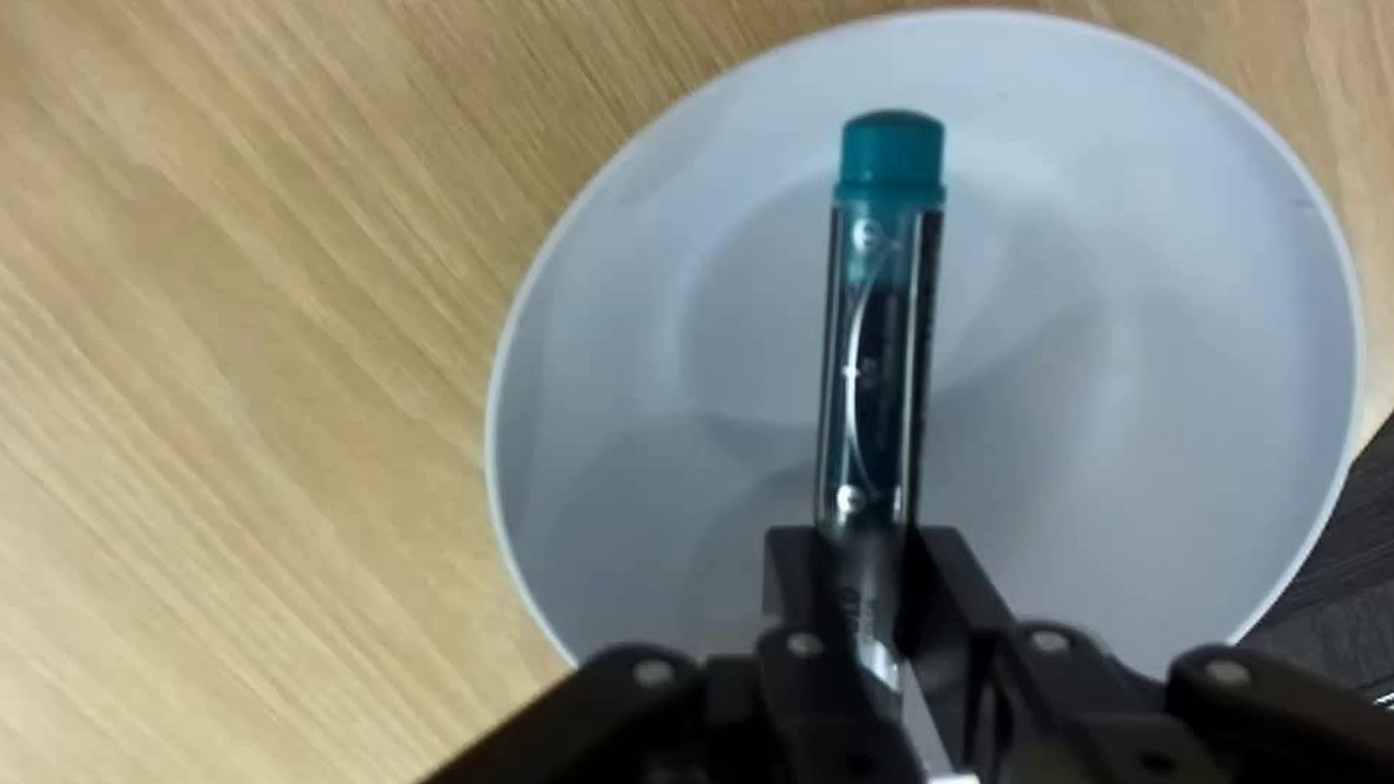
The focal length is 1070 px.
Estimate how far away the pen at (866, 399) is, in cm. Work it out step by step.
Real span: about 1.4 cm
Endpoints: (822, 396), (922, 404)
Apparent span = sqrt((922 - 822)^2 + (404 - 396)^2) = 100 px
Distance = focal length * real span / apparent span = 1070 * 1.4 / 100 = 15.0 cm
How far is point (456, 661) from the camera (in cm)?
31.4
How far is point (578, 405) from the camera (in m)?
0.24
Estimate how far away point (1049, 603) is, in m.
0.27
